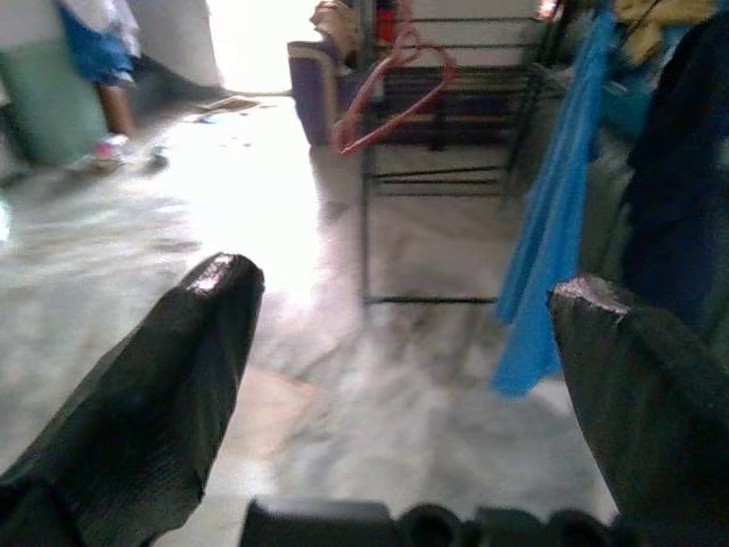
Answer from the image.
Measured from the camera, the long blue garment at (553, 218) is 61.0 centimeters away.
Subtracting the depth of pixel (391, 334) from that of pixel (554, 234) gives -53.1 centimeters.
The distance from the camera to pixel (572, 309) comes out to 9.1 centimeters.
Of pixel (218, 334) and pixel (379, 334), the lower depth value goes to pixel (218, 334).
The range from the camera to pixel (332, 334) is 114.1 centimeters.
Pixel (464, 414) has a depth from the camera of 94.5 centimeters.
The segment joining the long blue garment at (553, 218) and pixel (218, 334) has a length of 60.6 centimeters.
